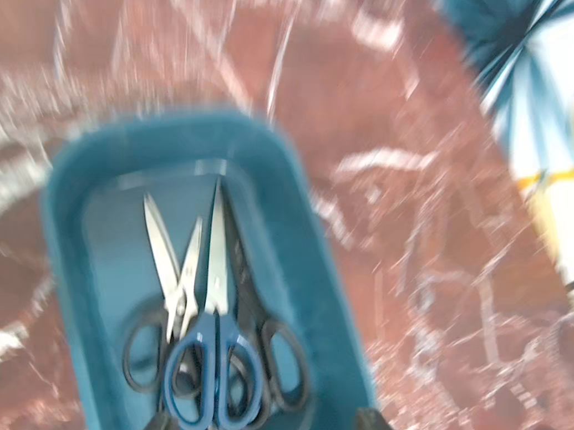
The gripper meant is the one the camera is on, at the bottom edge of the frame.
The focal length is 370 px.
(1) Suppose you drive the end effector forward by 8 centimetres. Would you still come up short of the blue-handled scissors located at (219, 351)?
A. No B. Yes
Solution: B
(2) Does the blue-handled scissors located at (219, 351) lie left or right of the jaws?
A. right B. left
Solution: B
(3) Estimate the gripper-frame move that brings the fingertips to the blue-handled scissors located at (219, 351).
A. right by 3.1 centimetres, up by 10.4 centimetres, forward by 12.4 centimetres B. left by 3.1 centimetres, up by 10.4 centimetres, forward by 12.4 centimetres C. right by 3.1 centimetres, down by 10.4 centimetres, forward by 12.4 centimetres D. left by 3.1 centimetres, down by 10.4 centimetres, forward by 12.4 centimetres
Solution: D
